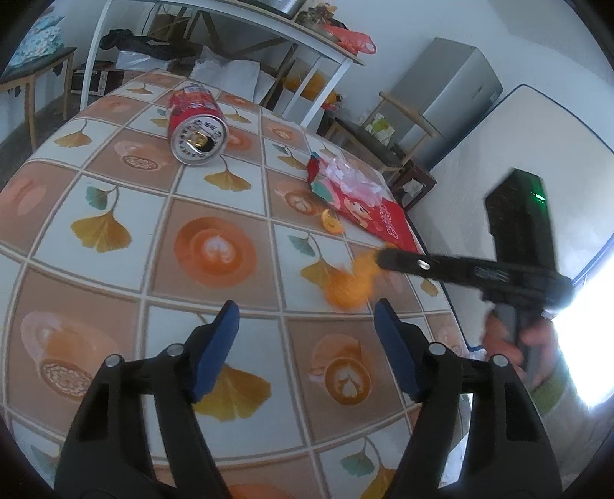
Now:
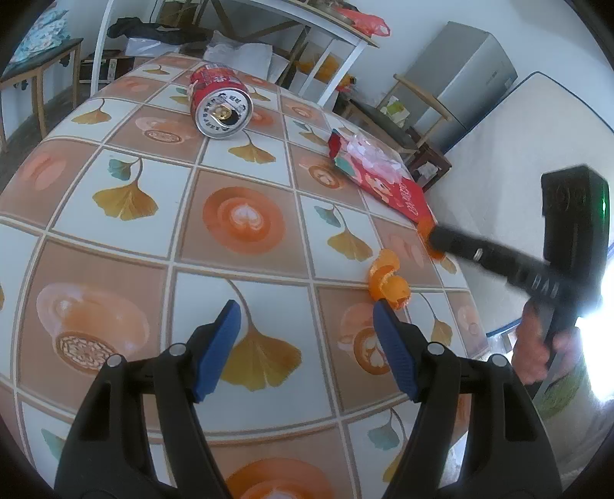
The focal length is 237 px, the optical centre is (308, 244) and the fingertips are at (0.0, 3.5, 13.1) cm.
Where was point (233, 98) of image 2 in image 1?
[208, 125]
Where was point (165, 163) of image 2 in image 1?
[141, 192]
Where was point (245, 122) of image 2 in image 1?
[221, 148]
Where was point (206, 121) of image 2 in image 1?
[182, 147]
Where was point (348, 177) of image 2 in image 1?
[325, 202]
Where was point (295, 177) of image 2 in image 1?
[270, 205]
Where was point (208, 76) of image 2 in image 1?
[185, 102]
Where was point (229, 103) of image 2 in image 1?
[204, 130]
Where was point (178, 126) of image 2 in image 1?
[156, 151]
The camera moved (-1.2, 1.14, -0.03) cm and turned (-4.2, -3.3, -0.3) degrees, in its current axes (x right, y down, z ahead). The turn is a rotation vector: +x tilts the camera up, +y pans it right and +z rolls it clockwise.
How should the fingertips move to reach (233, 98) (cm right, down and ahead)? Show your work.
Same point in image 1: (208, 125)
Lens distortion: too large to triangulate
Depth ≈ 18.6 cm
Right of the camera ≈ -7.2 cm
Down from the camera ≈ -13.9 cm
Offset = (right, down, depth) - fingertips = (-7.2, -13.9, 18.6) - (0.0, 3.5, 13.1) = (-7.2, -17.4, 5.5) cm
Between the fingers? no
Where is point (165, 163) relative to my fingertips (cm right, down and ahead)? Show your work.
Same point in image 1: (141, 192)
Lens distortion: too large to triangulate
Depth ≈ 16.5 cm
Right of the camera ≈ -12.1 cm
Down from the camera ≈ -6.9 cm
Offset = (right, down, depth) - fingertips = (-12.1, -6.9, 16.5) - (0.0, 3.5, 13.1) = (-12.1, -10.4, 3.4) cm
Between the fingers? no
